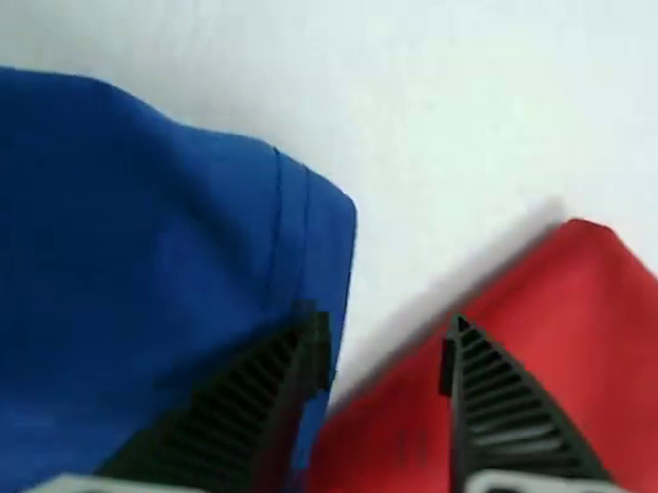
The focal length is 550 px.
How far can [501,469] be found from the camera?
3.23 inches

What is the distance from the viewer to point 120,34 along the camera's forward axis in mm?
147

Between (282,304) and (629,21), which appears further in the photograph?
(629,21)

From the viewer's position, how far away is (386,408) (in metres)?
0.155

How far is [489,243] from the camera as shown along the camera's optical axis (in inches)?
6.76

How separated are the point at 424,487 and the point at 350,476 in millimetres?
20

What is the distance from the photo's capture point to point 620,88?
17.5cm

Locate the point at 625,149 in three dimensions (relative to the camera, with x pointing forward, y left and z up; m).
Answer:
(0.177, -0.097, 0.032)

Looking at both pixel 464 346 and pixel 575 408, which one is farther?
pixel 575 408

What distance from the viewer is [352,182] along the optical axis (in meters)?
0.162

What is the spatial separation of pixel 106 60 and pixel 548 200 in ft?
0.440

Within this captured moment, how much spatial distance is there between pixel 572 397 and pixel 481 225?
57mm

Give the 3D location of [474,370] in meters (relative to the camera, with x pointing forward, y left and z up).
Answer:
(0.108, -0.029, -0.025)

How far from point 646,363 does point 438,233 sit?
7.0 centimetres

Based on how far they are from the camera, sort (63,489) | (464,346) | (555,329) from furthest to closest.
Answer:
(555,329), (464,346), (63,489)

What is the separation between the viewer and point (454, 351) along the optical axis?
122 millimetres

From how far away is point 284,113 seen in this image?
15.7cm

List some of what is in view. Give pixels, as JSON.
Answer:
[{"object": "limp-looking blue cloth shirt", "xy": [117, 240]}]
